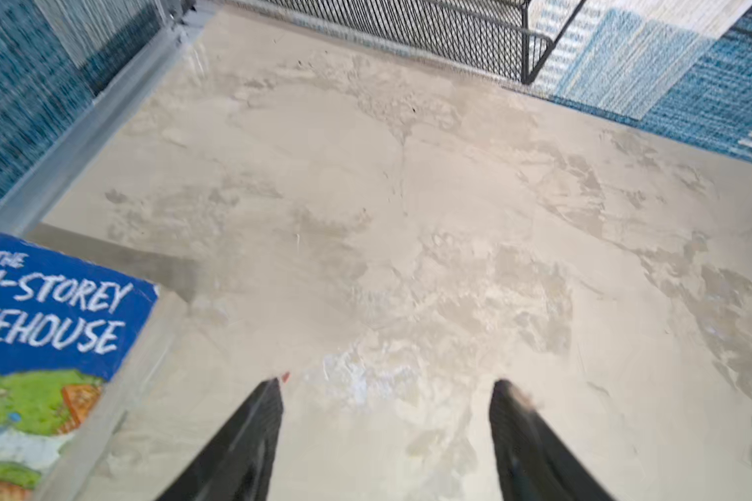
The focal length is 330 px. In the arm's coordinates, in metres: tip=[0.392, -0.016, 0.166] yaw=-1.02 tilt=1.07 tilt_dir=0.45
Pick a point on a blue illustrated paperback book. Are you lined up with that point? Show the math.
Blue illustrated paperback book: pixel (35, 316)
Where the gripper would land if lowered straight down: (339, 431)
Gap right in the image ≈ -0.180 m
Gap up in the image ≈ 0.051 m
Image right, in the arm's axes = (cos(yaw), sin(yaw)) = (cos(-1.02), sin(-1.02)) = (0.523, -0.852)
Image up, in the arm's axes = (-sin(yaw), cos(yaw)) = (0.852, 0.523)
Move = gap right · image right + gap up · image up = -0.180 · (0.523, -0.852) + 0.051 · (0.852, 0.523) = (-0.051, 0.180) m
Target = tip + move = (0.392, -0.016) + (-0.051, 0.180) = (0.341, 0.164) m
Distance to move = √((-0.051)² + 0.180²) = 0.187 m
Lined up (within 0.02 m)? 0.187 ≥ 0.02, so no
